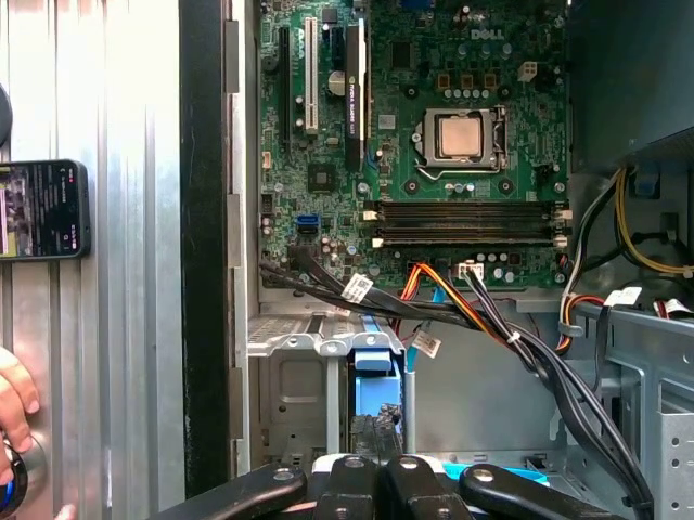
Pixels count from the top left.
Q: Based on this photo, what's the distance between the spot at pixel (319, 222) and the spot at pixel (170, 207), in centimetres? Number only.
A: 12.6
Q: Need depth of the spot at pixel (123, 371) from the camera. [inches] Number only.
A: 13.9
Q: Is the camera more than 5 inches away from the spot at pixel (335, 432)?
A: Yes.
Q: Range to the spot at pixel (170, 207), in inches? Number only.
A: 13.9
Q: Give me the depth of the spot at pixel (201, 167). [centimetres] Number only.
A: 18.0
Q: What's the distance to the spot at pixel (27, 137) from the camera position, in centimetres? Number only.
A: 34.9
